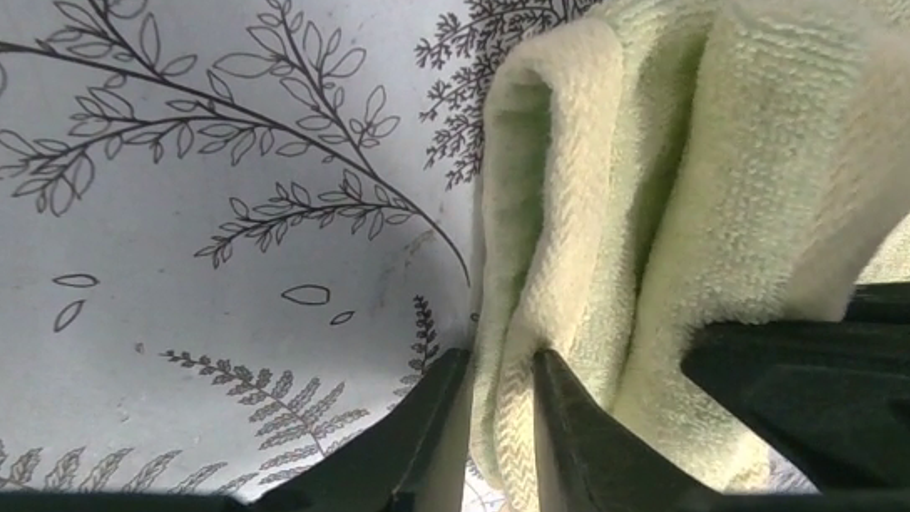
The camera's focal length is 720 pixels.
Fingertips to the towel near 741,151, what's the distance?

~64 millimeters

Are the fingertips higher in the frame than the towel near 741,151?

no

